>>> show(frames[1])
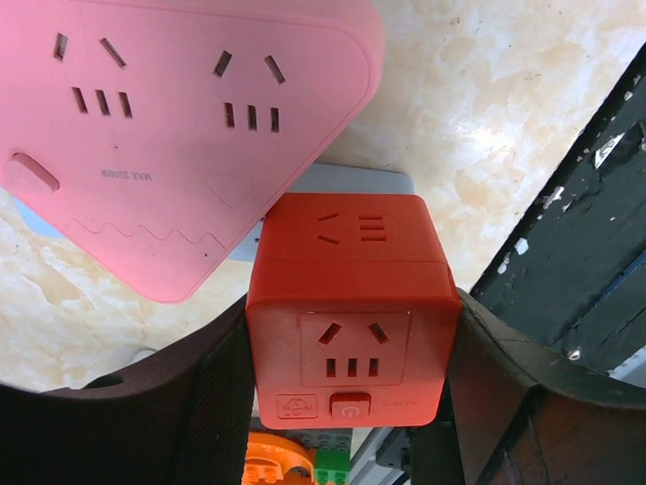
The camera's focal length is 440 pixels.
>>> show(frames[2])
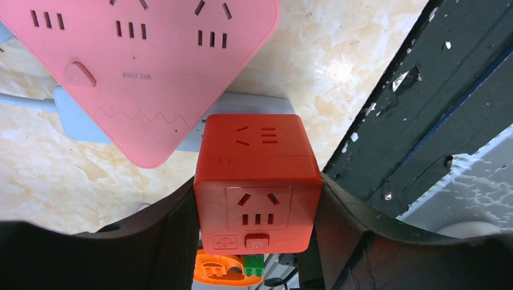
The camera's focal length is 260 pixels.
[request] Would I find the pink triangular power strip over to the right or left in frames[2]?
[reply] Left
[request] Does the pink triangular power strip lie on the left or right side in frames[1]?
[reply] Left
